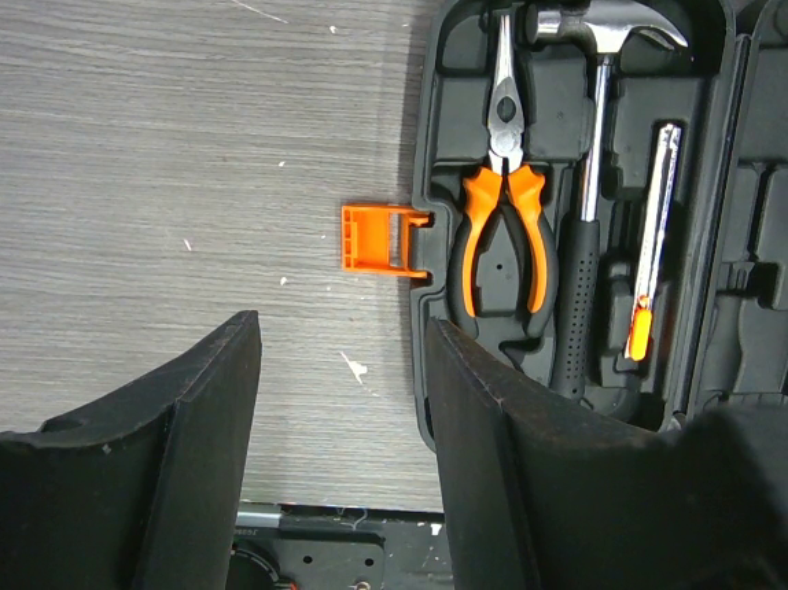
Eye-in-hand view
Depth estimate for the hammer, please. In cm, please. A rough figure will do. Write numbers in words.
twenty-five centimetres

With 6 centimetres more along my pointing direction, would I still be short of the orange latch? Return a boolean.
true

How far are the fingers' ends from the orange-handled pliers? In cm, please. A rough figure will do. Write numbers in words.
sixteen centimetres

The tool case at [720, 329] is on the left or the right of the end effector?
right

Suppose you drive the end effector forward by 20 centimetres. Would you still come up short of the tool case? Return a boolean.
false

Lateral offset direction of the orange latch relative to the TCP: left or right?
right

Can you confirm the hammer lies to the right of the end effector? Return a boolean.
true

